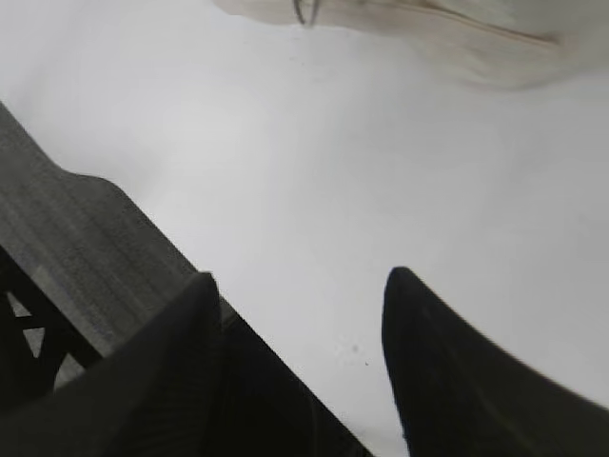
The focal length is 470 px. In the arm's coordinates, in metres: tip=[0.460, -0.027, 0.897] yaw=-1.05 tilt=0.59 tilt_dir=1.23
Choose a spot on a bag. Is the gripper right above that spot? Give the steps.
Bag: at (457, 38)
Spot straight below the gripper: (400, 260)
Gap right in the image ≈ 0.029 m
Gap up in the image ≈ 0.111 m
Image right, in the arm's axes = (cos(yaw), sin(yaw)) = (cos(-1.05), sin(-1.05)) = (0.498, -0.867)
Image up, in the arm's axes = (-sin(yaw), cos(yaw)) = (0.867, 0.498)
Move = gap right × image right + gap up × image up = 0.029 × (0.498, -0.867) + 0.111 × (0.867, 0.498) = (0.111, 0.030) m
New position = tip + move = (0.460, -0.027) + (0.111, 0.030) = (0.571, 0.003) m
Length of the move = √(0.111² + 0.030²) = 0.115 m
Lined up (within 0.02 m)? 0.115 ≥ 0.02, so no
